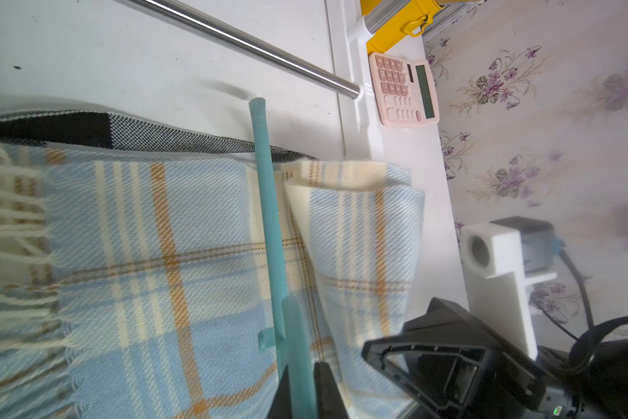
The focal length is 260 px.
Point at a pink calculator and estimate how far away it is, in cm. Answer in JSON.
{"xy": [401, 77], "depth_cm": 46.6}
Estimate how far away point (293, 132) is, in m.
0.31
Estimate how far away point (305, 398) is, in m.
0.07
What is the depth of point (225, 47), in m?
0.27
